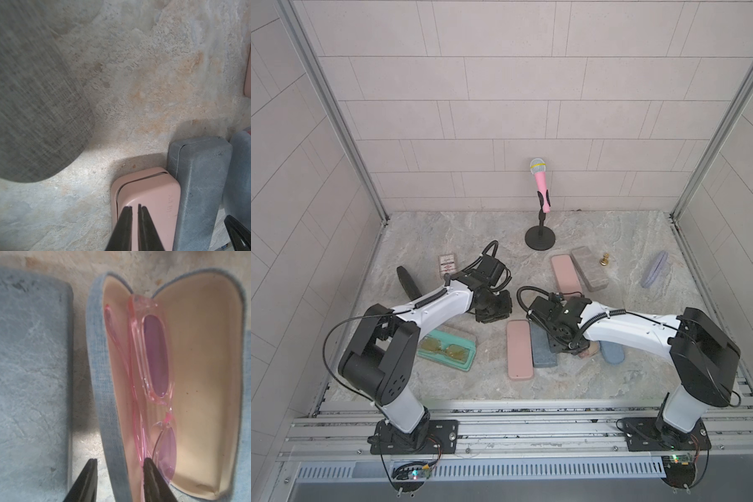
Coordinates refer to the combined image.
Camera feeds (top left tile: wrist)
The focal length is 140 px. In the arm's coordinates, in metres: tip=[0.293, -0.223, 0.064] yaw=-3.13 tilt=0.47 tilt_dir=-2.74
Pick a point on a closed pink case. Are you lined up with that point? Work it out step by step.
Closed pink case: at (149, 195)
Going straight down, the gripper lands at: (113, 171)
Offset right in the picture ≈ 0.024 m
Offset up in the picture ≈ -0.013 m
Picture right, in the arm's axes = (cos(yaw), sin(yaw)) = (cos(-3.13), sin(-3.13)) = (-1.000, -0.012)
Picture up, in the arm's axes = (-sin(yaw), cos(yaw)) = (0.012, -1.000)
Move = offset right × picture right + offset up × picture up = 0.024 × (-1.000, -0.012) + (-0.013) × (0.012, -1.000) = (-0.024, 0.013) m
Goal = tip + move = (0.293, -0.223) + (-0.024, 0.013) = (0.269, -0.210) m
Length of the move = √((-0.024)² + 0.013²) = 0.027 m
Lined up (within 0.02 m)? 0.027 ≥ 0.02, so no
